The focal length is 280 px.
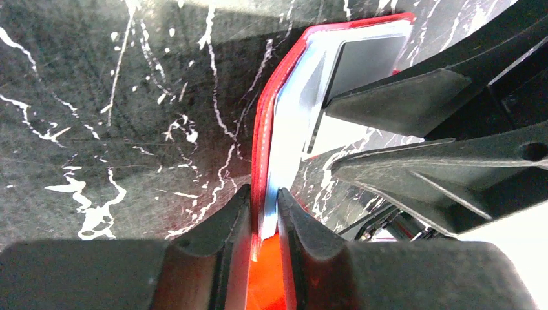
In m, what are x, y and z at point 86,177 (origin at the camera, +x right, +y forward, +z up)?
(-0.080, 0.121, -0.009)

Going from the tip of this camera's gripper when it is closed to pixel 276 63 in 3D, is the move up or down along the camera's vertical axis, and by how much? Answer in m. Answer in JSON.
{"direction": "up", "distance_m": 0.065}

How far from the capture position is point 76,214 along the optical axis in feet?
0.432

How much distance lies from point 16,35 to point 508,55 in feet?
0.659

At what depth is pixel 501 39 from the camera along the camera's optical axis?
13.6cm

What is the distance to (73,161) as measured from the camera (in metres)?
0.114

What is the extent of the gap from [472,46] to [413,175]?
0.076 m

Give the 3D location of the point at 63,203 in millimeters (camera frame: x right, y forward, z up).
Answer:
(-92, 123, -20)

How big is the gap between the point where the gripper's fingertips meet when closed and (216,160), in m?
0.035

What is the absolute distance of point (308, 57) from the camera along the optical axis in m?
0.133

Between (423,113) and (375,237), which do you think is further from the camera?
(375,237)

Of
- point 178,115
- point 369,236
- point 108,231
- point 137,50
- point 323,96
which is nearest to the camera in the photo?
point 137,50

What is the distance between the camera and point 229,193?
0.636ft

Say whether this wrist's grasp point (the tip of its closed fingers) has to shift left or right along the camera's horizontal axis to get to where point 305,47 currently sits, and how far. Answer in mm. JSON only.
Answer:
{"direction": "right", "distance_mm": 20}

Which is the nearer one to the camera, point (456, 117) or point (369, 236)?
point (456, 117)

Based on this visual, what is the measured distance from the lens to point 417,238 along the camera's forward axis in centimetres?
52.8

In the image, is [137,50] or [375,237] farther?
[375,237]

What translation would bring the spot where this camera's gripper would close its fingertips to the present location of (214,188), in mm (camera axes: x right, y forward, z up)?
(-33, 31, -2)

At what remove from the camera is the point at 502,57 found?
139 millimetres

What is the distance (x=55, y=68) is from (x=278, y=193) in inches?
3.83

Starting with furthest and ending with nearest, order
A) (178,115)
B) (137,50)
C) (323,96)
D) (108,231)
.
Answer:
(323,96) > (108,231) > (178,115) > (137,50)

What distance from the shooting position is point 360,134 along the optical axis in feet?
0.818

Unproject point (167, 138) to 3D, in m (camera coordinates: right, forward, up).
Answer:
(-0.048, 0.133, 0.009)

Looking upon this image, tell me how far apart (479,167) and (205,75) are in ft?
0.442

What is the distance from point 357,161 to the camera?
0.139m

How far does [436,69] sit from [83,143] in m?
0.174

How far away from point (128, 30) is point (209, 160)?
81 mm
